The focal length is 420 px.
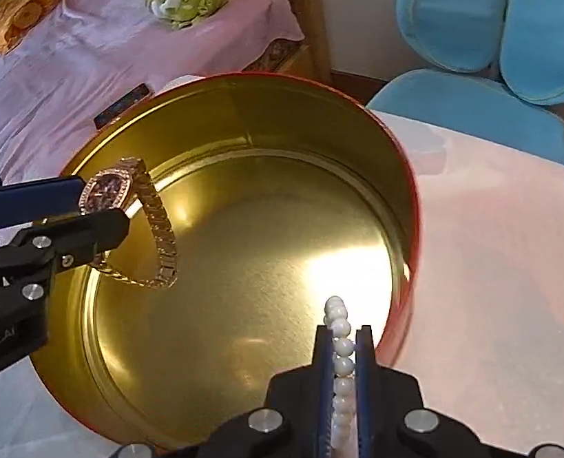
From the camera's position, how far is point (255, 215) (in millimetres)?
332

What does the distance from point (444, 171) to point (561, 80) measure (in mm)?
576

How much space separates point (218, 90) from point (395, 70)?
1160mm

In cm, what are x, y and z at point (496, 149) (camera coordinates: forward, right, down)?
(32.8, 18.4, -7.0)

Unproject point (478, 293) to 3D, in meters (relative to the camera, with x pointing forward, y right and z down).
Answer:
(0.266, 0.135, 0.045)

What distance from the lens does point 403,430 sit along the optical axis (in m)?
0.070

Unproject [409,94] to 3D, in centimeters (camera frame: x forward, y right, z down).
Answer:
(83.5, 26.4, -28.9)

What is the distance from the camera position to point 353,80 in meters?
1.449

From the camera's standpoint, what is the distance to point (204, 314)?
294mm

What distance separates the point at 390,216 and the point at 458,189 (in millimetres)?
65

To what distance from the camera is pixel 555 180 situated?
0.301m

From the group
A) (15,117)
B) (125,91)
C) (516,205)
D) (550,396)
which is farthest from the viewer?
(15,117)

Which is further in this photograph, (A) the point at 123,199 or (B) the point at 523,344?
(B) the point at 523,344

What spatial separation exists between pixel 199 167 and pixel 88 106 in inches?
28.46

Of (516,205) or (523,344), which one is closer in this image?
(523,344)

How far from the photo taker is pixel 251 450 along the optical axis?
68mm

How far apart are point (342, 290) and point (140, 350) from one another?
0.502 ft

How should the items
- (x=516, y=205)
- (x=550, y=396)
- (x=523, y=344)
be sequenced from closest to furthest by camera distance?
(x=550, y=396)
(x=523, y=344)
(x=516, y=205)

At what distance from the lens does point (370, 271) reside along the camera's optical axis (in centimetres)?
28.6

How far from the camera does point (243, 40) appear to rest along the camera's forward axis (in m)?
0.969

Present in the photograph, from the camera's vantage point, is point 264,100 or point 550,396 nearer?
point 550,396

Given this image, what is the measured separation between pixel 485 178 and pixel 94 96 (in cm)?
93.8

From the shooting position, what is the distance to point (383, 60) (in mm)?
1318
